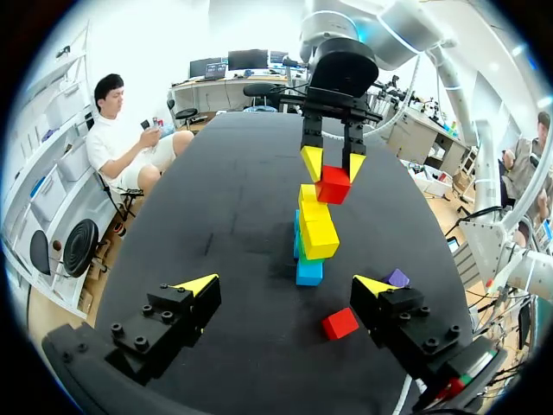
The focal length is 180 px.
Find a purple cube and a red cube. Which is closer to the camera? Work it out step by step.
Purple cube: pixel (396, 278), depth: about 21.0 cm
Red cube: pixel (333, 186), depth: about 18.4 cm
Depths: 18.4 < 21.0
Closer to the camera: red cube
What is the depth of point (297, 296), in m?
0.223
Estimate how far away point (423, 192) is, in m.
1.666
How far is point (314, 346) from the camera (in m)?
0.177
